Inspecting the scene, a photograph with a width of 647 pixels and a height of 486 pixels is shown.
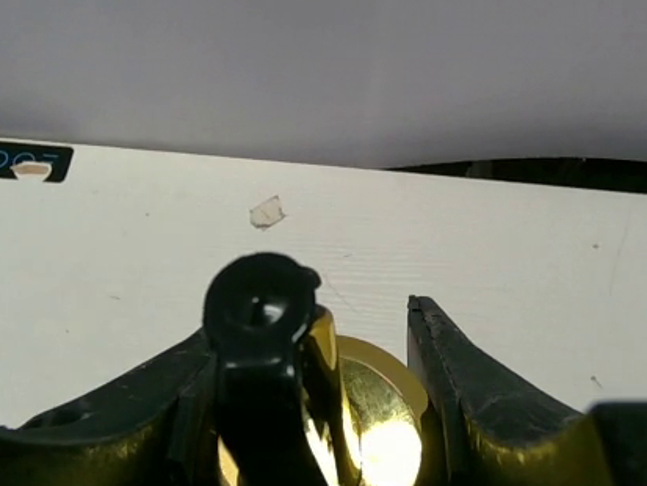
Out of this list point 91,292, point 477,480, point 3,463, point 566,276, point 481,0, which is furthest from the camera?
point 566,276

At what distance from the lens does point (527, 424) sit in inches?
2.79

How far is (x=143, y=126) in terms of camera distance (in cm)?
48.1

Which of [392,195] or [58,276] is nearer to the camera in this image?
[58,276]

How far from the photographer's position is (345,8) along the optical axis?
0.401 meters

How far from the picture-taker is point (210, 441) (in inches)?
3.65

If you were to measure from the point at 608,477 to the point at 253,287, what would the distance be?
54 millimetres

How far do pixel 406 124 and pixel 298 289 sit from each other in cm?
43.1

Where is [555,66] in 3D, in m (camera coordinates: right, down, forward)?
(0.172, -0.131, 0.444)

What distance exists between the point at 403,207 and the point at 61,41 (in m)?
0.269

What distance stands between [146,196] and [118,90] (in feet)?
0.261

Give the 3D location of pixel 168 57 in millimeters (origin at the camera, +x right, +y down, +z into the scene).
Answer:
(-107, -128, 429)

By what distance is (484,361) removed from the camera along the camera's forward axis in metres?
0.099

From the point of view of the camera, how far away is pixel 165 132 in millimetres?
487

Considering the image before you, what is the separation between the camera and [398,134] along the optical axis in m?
0.504

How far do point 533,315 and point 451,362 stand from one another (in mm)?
372

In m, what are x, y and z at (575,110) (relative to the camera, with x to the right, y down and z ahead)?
(0.204, -0.107, 0.485)

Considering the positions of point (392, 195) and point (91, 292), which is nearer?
point (91, 292)

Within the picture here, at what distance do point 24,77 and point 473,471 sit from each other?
0.460 meters

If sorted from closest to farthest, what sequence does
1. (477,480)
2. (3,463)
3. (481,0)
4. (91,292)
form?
1. (3,463)
2. (477,480)
3. (481,0)
4. (91,292)

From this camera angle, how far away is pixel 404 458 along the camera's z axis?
9.2 cm

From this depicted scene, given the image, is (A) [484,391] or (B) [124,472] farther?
(A) [484,391]

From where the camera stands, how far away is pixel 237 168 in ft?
1.608
